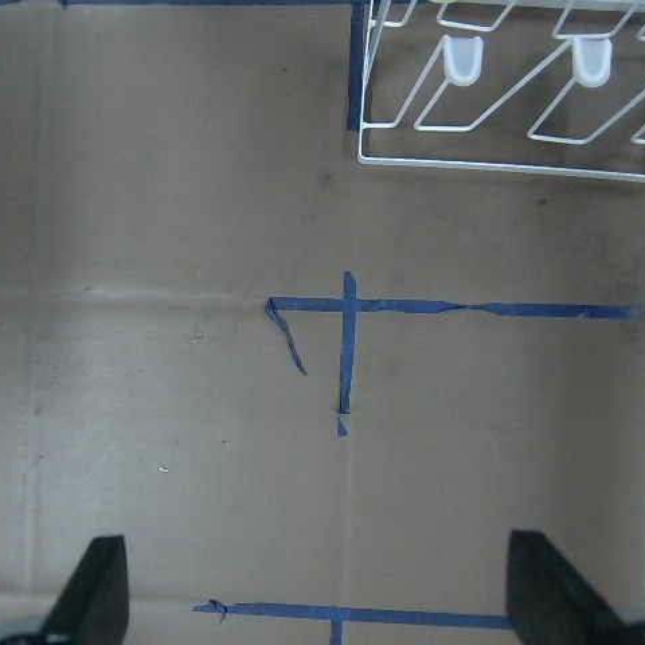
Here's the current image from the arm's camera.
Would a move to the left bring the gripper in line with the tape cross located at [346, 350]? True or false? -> False.
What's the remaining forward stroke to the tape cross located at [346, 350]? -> 328 mm along the approach axis.
